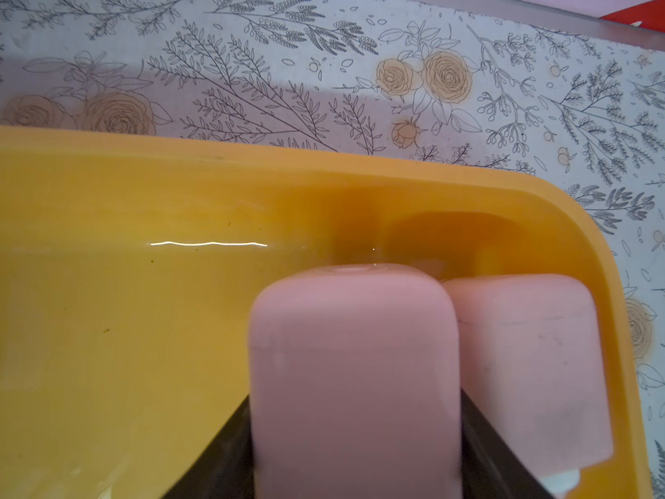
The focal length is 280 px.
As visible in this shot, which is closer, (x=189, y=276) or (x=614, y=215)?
(x=189, y=276)

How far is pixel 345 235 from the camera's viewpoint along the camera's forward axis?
16.1 cm

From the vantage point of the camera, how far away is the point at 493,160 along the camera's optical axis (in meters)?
0.195

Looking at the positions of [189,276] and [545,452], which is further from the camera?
[189,276]

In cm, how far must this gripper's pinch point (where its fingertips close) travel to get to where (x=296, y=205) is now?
8.0

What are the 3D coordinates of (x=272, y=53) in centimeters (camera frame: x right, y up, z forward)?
(-3.8, 12.0, 18.4)

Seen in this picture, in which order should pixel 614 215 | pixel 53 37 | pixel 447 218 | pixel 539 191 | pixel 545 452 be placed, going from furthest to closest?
pixel 614 215 → pixel 53 37 → pixel 447 218 → pixel 539 191 → pixel 545 452

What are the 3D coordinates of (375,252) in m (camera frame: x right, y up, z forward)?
(0.027, -0.002, 0.172)

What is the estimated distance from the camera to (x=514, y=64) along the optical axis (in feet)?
0.677

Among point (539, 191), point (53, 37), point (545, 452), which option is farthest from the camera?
point (53, 37)

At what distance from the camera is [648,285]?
0.653 feet

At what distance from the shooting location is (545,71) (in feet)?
0.686

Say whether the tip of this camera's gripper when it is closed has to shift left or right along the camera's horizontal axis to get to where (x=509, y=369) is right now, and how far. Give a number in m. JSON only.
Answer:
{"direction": "right", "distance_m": 0.055}

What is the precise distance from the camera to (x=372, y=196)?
0.121m

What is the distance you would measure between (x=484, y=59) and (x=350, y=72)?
0.106 m

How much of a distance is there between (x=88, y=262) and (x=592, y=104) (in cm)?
36.2

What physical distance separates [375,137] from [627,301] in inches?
8.67

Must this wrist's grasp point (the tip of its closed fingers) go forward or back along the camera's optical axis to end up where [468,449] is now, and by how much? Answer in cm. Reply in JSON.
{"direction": "back", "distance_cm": 2.2}

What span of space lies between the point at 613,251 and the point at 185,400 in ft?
0.996

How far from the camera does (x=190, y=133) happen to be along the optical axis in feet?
0.564

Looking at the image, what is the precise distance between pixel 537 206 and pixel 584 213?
0.78 inches

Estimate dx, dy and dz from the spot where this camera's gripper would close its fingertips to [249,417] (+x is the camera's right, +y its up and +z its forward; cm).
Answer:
(-3.1, 0.4, -1.3)

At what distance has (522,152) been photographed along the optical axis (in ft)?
0.650

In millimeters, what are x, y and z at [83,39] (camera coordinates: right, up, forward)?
(-144, 114, 171)

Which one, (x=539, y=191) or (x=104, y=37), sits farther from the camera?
(x=104, y=37)

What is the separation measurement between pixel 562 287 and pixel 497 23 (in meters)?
0.214

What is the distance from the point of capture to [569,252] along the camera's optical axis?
12.1 centimetres
